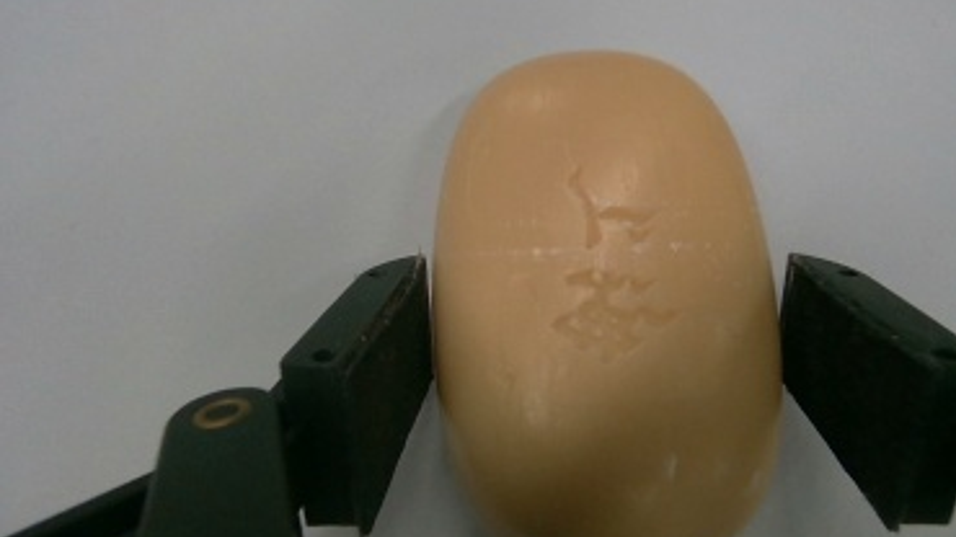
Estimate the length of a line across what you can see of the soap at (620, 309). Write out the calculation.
Actual span ≈ 4.9 cm
Edge pixels: (435, 322), (772, 300)
Span in pixels = √((772 − 435)² + (322 − 300)²) = 338 px
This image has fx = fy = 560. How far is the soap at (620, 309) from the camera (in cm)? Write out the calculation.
Depth = focal length × actual span ÷ span in pixels = 560 × 4.9 ÷ 338 = 8.1 cm
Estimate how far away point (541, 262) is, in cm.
7.9
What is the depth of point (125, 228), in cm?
11.7
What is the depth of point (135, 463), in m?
0.104
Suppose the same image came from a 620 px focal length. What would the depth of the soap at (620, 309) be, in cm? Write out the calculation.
Depth = focal length × actual span ÷ span in pixels = 620 × 4.9 ÷ 338 = 9.0 cm
